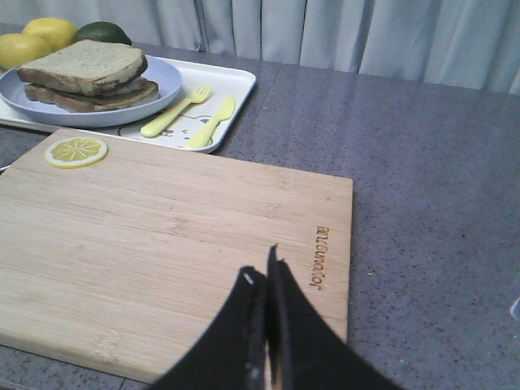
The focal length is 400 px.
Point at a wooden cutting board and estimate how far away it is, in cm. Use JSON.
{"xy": [125, 248], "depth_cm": 31.2}
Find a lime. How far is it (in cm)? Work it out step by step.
Location: (106, 32)
Edge pixels: (77, 30), (125, 33)
Apparent size = √((125 − 77)² + (33 − 30)²) = 48 px
Physical size ≈ 7.2 cm
Distance = focal length × physical size ÷ apparent size = 400 × 7.2 ÷ 48 = 60.0 cm
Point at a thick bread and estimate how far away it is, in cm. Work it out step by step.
Location: (89, 68)
Edge pixels: (33, 60), (140, 74)
Apparent size = √((140 − 33)² + (74 − 60)²) = 108 px
Physical size ≈ 14.1 cm
Distance = focal length × physical size ÷ apparent size = 400 × 14.1 ÷ 108 = 52.2 cm
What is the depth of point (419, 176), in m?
0.457
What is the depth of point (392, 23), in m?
0.665
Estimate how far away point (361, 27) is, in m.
0.678
